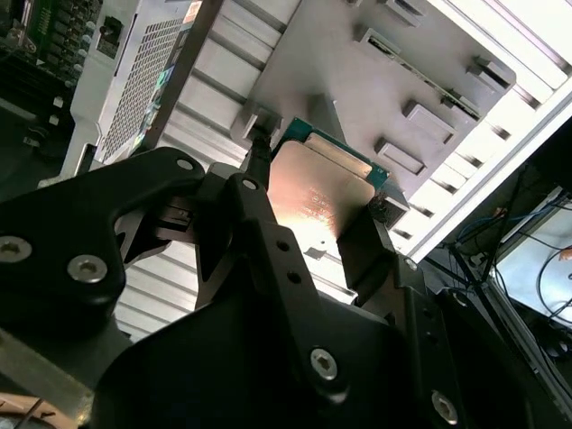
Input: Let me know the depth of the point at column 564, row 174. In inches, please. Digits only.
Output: 42.2
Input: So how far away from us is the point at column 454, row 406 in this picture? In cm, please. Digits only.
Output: 6.8
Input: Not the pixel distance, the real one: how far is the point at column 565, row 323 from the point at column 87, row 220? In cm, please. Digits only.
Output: 204.5
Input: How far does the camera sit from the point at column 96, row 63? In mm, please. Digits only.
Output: 191
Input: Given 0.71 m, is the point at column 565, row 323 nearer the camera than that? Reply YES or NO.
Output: NO.
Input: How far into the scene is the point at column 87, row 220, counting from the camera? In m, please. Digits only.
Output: 0.073
